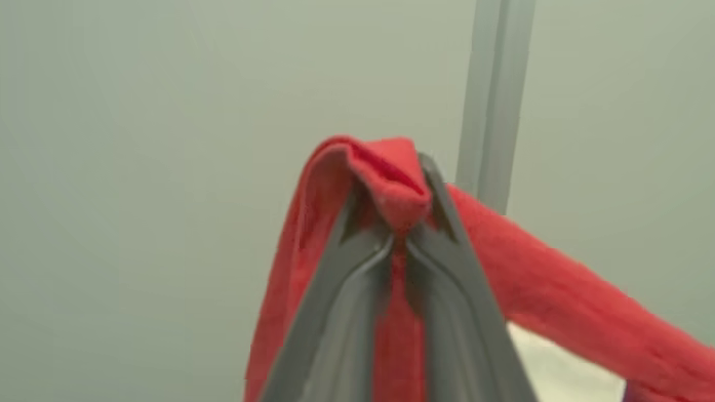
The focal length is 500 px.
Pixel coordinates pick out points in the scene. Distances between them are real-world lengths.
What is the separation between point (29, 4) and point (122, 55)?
0.256 ft

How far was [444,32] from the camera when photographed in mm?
489

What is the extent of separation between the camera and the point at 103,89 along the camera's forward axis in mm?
426

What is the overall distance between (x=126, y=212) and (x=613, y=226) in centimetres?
55.4

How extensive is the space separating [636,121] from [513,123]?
0.566 ft

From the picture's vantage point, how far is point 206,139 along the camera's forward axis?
0.463 m

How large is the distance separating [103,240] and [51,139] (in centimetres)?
10.0

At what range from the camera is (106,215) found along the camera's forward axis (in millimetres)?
462

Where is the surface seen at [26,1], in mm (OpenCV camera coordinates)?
(-265, -159, 388)

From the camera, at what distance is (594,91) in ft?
1.813

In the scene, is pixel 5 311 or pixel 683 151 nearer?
pixel 5 311

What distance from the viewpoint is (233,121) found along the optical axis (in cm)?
46.3

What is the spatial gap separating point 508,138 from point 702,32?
11.43 inches

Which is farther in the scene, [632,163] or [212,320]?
[632,163]

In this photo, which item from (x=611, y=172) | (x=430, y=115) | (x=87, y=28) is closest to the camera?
(x=87, y=28)

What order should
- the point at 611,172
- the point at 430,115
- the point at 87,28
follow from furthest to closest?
the point at 611,172 > the point at 430,115 > the point at 87,28

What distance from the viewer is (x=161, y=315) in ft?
1.655

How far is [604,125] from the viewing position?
0.570 metres

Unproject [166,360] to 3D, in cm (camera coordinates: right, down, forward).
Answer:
(-18.7, 15.6, 51.9)

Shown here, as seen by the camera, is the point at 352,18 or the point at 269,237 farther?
the point at 269,237

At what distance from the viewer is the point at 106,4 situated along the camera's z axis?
1.324 ft

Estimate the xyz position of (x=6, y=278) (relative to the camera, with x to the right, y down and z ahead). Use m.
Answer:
(-0.308, 0.068, 0.456)

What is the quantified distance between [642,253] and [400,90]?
40.4cm
